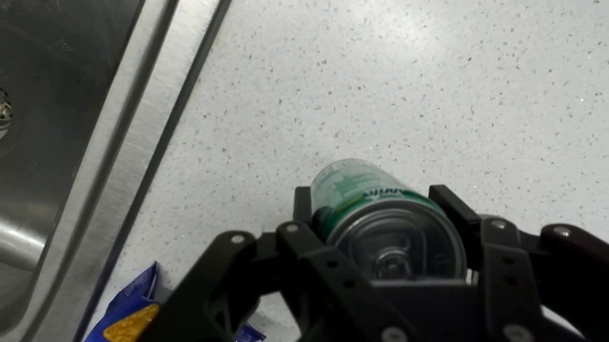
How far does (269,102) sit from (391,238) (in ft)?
0.488

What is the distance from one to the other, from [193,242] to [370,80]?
0.180m

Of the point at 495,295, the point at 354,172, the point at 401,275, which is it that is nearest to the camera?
the point at 495,295

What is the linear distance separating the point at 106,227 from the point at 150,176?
1.85 inches

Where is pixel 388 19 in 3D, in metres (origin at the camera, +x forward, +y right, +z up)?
(0.243, 0.057, 0.106)

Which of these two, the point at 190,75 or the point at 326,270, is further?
the point at 190,75

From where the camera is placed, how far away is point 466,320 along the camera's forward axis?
85 mm

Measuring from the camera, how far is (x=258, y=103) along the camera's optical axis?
0.248 m

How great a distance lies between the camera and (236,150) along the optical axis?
0.254m

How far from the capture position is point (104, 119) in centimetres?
22.2

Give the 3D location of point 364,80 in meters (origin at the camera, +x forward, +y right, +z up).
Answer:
(0.251, 0.041, 0.065)

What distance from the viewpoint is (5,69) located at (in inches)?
12.38

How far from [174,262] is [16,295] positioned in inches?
5.17

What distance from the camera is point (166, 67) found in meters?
0.220

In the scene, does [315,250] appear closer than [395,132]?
Yes

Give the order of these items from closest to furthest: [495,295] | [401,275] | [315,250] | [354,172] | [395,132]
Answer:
[495,295], [315,250], [401,275], [354,172], [395,132]

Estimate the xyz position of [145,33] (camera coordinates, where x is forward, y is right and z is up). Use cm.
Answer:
(21.1, -9.8, 8.3)

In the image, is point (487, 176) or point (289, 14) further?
point (487, 176)

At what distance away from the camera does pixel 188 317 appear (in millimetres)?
84

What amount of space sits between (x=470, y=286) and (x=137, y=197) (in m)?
0.223

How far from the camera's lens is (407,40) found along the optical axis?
247 mm

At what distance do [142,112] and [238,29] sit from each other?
0.084 meters

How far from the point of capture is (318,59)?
24.5 cm
